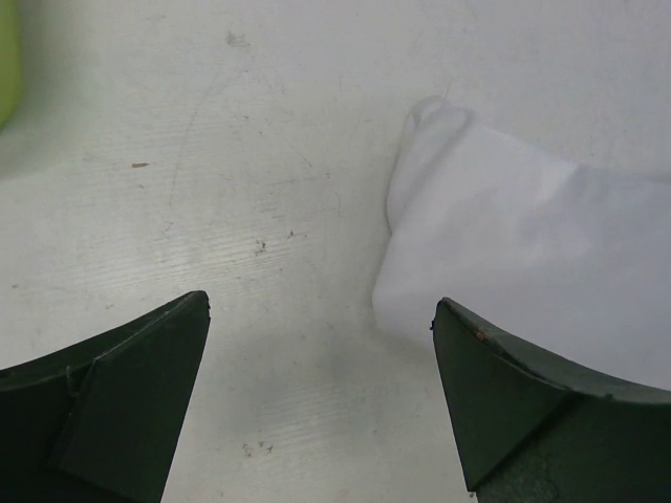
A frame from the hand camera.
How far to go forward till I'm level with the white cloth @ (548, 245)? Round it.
roughly 16 cm
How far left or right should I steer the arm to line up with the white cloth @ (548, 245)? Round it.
19 cm right
